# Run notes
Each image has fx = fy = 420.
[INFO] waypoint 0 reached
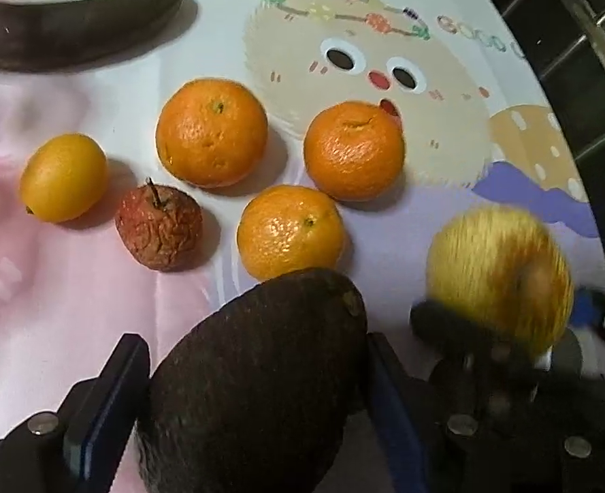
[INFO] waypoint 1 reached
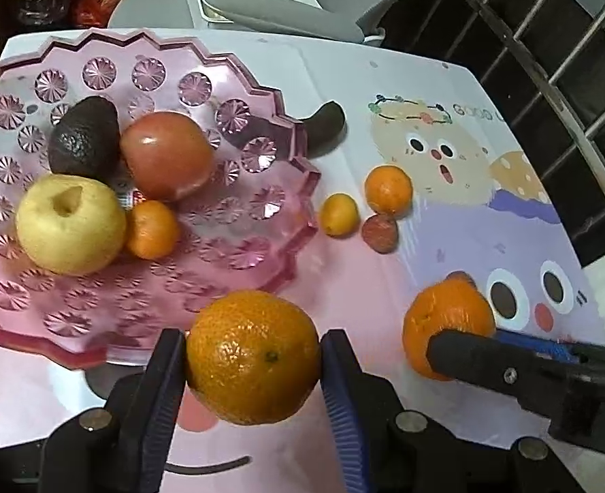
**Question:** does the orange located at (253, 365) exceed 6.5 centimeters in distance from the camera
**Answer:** Yes.

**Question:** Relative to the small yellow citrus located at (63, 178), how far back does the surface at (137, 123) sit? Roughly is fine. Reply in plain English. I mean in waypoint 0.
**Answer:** Behind the small yellow citrus located at (63, 178), at a greater camera distance, sits the surface at (137, 123), by 4 centimeters.

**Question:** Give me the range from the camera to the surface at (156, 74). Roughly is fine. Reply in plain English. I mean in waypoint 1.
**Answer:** The distance from the camera to the surface at (156, 74) is 32 centimeters.

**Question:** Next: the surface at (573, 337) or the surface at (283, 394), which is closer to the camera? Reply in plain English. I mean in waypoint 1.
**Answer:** Comparing the surface at (573, 337) with the surface at (283, 394), the nearer to the camera is the surface at (283, 394).

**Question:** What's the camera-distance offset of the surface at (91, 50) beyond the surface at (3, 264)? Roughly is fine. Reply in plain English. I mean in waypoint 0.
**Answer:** The front-to-back separation from the surface at (3, 264) back to the surface at (91, 50) is 3 centimeters.

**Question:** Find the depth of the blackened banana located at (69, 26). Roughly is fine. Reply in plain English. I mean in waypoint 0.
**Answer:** In camera coordinates, the blackened banana located at (69, 26) has a depth of 15 centimeters.

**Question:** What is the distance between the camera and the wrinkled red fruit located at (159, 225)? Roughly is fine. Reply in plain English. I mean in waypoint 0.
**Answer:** As far as I can tell, the wrinkled red fruit located at (159, 225) is 14 centimeters from the camera.

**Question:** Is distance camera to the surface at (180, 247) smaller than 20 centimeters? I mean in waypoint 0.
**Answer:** Yes.

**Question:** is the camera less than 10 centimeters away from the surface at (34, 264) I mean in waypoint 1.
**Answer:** No.

